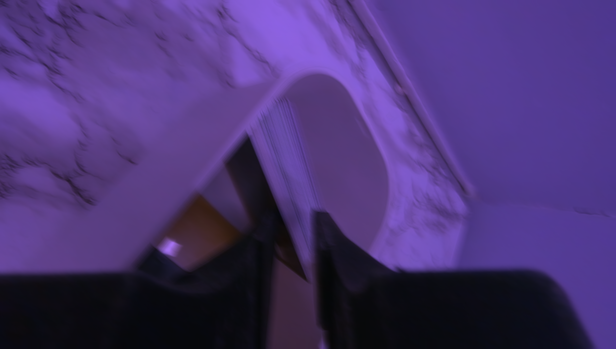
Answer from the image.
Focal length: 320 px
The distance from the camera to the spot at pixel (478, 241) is 0.499m.
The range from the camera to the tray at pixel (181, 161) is 0.115m.
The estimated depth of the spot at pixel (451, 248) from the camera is 0.457m.
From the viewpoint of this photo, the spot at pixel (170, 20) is 0.161m away.
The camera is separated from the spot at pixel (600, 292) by 0.383m.
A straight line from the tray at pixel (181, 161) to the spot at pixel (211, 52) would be 0.091m long.
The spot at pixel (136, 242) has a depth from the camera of 0.089m.
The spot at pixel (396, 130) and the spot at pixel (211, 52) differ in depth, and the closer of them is the spot at pixel (211, 52).
